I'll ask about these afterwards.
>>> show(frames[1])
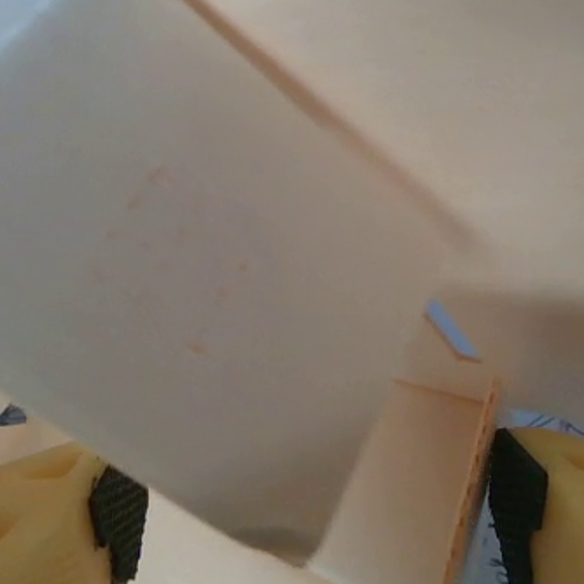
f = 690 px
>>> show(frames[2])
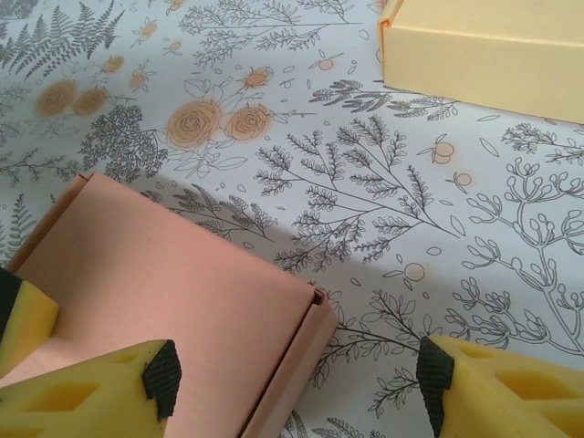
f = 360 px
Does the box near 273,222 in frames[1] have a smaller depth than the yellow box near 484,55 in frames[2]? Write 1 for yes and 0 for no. 1
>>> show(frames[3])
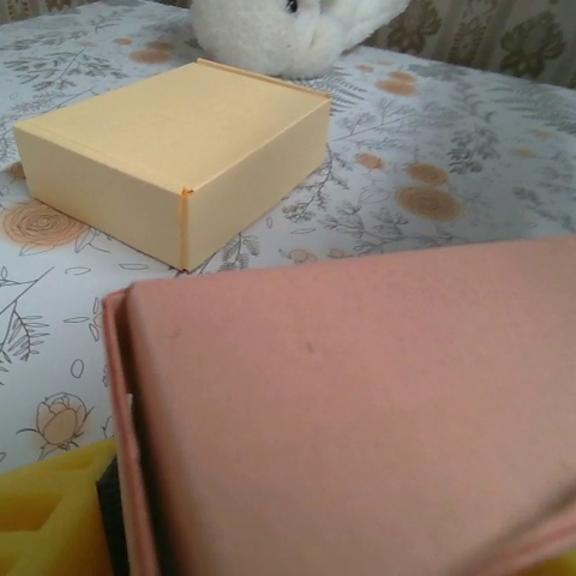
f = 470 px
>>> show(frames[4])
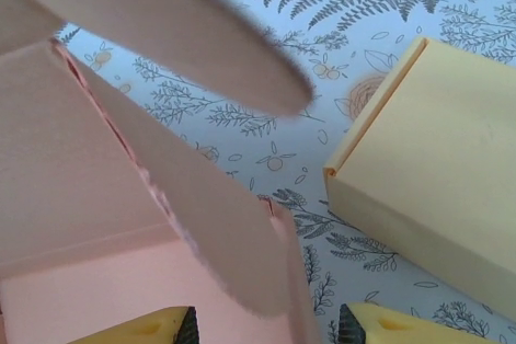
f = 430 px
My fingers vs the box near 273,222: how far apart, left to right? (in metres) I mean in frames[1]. 0.005 to the left
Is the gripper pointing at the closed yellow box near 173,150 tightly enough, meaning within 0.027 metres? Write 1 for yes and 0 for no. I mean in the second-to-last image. 0
